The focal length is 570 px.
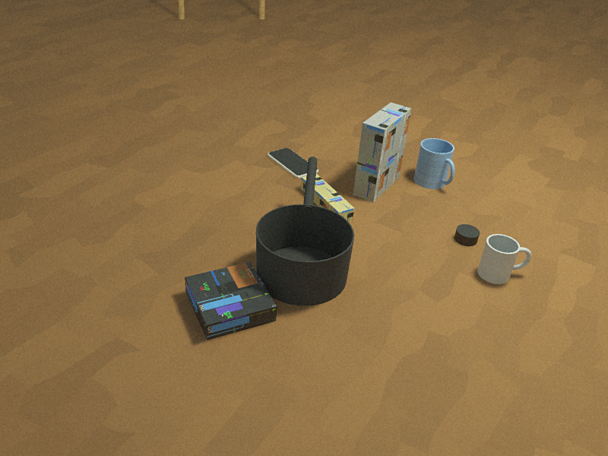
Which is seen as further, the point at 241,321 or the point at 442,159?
the point at 442,159

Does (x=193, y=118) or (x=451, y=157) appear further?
(x=193, y=118)

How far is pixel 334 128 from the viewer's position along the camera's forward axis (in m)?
1.835

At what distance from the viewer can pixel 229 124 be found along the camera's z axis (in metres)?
1.808

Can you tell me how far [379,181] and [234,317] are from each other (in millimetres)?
594

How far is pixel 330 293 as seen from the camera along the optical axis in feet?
3.796

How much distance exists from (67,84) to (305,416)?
1.546 m

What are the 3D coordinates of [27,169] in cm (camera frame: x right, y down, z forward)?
(-72.4, -15.2, 150.7)

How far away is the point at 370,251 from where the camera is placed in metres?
1.314

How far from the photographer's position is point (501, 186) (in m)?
1.598

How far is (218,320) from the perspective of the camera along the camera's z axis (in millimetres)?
1048

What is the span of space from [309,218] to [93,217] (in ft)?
1.694

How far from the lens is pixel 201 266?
4.044 feet

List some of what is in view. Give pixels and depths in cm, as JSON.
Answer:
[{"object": "pot", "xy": [304, 242], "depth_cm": 130.0}, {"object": "box", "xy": [381, 151], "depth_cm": 140.1}, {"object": "mug", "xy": [434, 164], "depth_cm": 151.8}, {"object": "cap", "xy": [467, 235], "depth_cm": 134.7}]

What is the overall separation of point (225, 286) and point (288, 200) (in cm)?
40.9

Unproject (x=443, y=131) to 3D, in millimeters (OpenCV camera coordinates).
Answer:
(452, -312, 1865)

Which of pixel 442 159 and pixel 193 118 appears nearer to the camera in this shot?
pixel 442 159

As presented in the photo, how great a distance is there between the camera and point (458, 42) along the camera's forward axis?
267.5 centimetres
